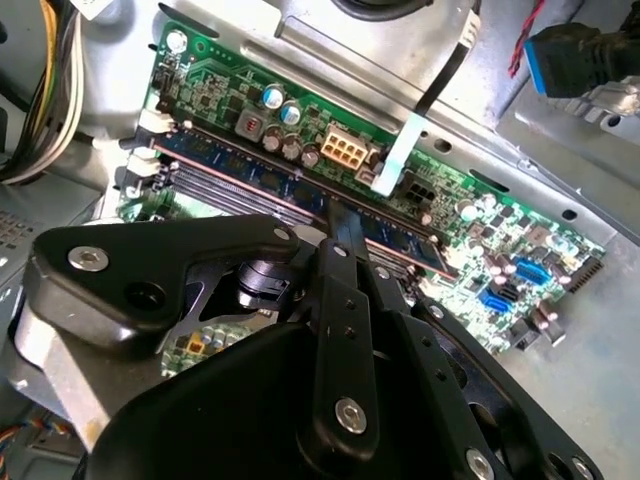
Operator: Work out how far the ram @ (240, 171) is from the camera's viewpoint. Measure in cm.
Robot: The ram @ (240, 171) sits about 15.5 centimetres away.
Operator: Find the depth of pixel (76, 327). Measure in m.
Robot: About 0.065 metres.
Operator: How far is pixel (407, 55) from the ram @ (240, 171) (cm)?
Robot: roughly 9.3 centimetres
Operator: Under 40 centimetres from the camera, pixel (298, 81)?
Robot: Yes
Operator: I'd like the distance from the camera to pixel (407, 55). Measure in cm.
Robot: Depth: 17.7 centimetres.
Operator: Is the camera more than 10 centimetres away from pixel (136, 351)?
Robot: No
